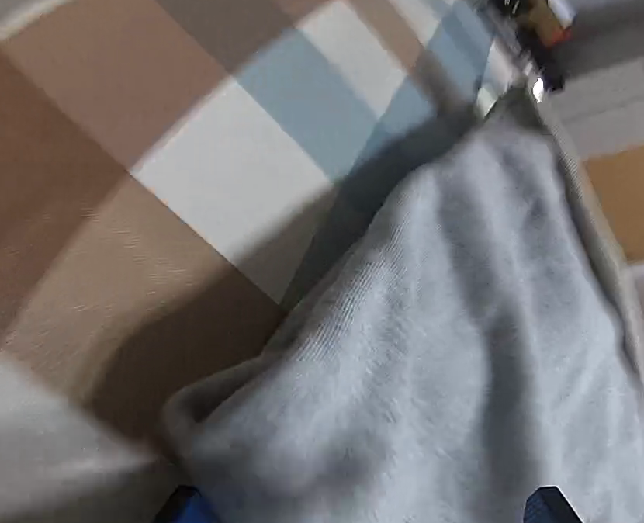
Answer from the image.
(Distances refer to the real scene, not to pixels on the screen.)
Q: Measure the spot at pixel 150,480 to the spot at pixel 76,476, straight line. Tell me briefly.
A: Close to 20 mm.
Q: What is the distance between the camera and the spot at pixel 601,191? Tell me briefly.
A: It's 1697 mm away.
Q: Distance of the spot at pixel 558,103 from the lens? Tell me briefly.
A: That's 1098 mm.
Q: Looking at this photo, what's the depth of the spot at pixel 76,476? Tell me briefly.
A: That's 89 mm.
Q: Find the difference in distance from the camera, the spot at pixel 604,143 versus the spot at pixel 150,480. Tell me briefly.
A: It's 1016 mm farther away.
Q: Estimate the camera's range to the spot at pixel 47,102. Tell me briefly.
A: 112 mm.
